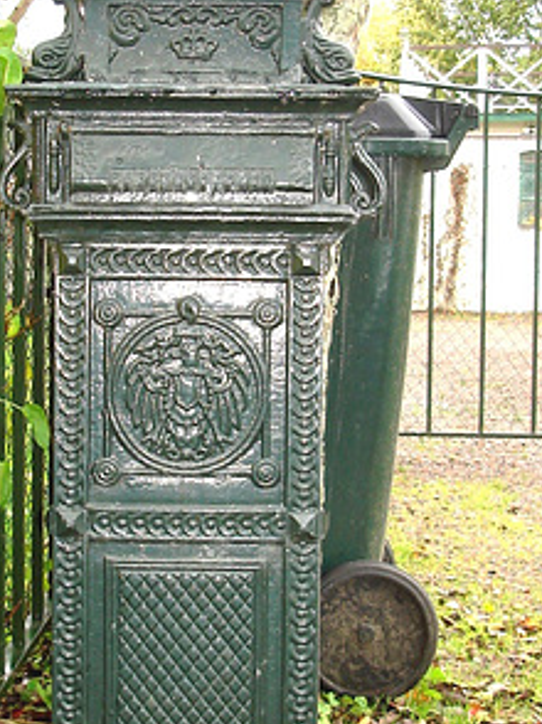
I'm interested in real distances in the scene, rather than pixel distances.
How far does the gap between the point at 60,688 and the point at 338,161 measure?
136cm

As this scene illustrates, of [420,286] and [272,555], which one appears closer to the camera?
[272,555]

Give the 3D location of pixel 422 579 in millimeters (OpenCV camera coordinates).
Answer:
(692, 1003, 6160)

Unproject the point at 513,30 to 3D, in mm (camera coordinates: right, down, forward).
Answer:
(6873, -9435, 37757)

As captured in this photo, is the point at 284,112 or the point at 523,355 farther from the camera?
the point at 523,355

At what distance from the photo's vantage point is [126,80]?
2.85 m

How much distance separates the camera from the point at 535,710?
4.59 metres

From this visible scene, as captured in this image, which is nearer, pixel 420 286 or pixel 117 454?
pixel 117 454

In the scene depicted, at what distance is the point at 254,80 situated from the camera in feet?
9.43

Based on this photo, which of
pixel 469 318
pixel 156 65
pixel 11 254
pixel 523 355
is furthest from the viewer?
pixel 469 318

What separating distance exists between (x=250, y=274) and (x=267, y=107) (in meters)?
0.38

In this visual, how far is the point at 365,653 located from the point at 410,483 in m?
3.83

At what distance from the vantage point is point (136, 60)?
2859 millimetres

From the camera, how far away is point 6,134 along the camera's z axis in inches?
159

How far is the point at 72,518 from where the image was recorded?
2968mm

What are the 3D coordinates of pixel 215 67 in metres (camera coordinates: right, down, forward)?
(-0.12, -0.65, 2.87)

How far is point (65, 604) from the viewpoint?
299cm

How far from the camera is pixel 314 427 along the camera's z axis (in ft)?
9.89

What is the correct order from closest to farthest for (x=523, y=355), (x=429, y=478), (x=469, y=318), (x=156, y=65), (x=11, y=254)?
(x=156, y=65) → (x=11, y=254) → (x=429, y=478) → (x=523, y=355) → (x=469, y=318)

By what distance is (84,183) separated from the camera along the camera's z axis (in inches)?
113

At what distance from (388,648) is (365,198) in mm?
2035

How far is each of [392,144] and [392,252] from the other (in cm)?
37

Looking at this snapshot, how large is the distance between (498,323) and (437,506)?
1165 cm
